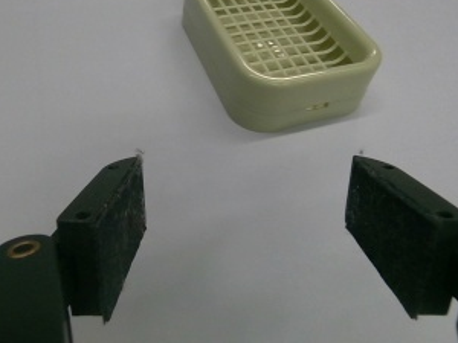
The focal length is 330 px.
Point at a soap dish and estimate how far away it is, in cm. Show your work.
Location: (289, 57)
Edge pixels: (197, 54), (379, 54)
Span in the image = 379 − 197 = 182 px
Actual span ≈ 10.3 cm
Depth = focal length × actual span / span in the image = 330 × 10.3 / 182 = 18.7 cm
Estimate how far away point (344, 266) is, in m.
0.14
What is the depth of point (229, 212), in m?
0.15
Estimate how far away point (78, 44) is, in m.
0.21
